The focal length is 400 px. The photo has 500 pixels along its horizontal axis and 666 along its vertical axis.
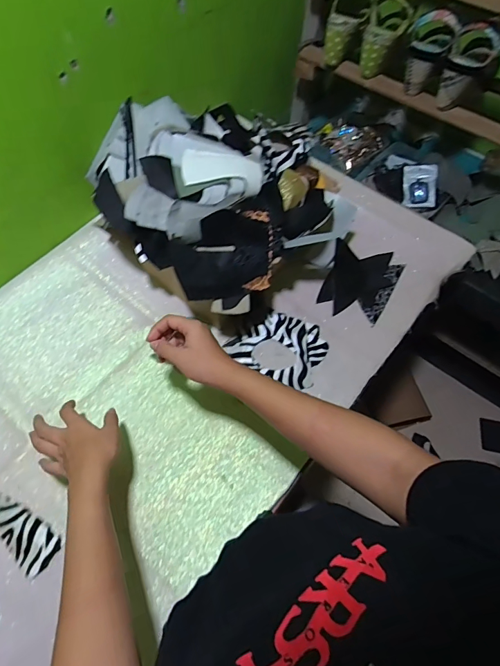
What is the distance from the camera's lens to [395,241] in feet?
2.507

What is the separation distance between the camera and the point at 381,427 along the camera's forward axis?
0.407m

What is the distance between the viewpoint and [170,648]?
10.83 inches

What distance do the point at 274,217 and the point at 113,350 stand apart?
34.5 cm

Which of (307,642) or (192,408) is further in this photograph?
(192,408)

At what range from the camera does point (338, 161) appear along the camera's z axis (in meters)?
0.949

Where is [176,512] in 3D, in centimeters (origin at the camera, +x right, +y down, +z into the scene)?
(-10.2, 24.7, 55.7)

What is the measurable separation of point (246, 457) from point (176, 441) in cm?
10.7

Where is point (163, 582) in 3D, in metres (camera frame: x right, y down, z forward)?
(-0.112, 0.319, 0.522)

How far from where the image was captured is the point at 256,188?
604mm

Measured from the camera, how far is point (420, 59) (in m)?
0.717

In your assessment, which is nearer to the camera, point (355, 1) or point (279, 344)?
point (279, 344)

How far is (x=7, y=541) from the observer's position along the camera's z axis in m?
0.520

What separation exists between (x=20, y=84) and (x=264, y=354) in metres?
0.532

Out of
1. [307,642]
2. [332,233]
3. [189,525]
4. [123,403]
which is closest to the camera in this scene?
[307,642]

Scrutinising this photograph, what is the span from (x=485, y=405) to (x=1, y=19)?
1.567 metres

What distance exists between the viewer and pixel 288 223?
631mm

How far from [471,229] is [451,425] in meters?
0.690

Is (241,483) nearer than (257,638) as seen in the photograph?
No

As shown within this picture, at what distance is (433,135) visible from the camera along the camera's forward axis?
1098 millimetres

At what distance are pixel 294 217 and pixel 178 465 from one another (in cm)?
42.3

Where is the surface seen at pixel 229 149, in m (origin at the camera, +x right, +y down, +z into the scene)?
(-0.034, -0.294, 0.615)

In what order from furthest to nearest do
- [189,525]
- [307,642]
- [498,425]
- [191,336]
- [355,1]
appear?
[498,425], [355,1], [189,525], [191,336], [307,642]
